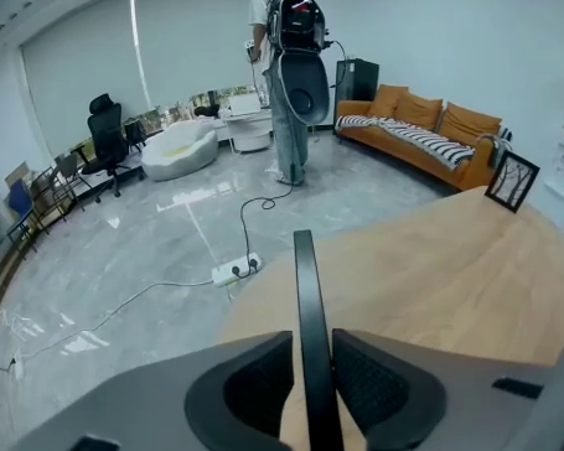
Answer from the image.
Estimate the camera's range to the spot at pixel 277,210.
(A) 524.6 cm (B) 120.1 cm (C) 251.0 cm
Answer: (B)
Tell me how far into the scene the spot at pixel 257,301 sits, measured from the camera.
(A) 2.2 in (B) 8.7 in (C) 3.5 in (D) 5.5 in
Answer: (B)
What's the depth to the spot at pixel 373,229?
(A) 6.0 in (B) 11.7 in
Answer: (B)
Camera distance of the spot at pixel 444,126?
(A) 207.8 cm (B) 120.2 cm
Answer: (B)
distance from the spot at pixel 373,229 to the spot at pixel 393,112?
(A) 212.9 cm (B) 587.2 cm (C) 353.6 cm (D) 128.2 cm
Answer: (A)
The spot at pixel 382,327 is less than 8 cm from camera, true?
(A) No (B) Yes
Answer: (A)
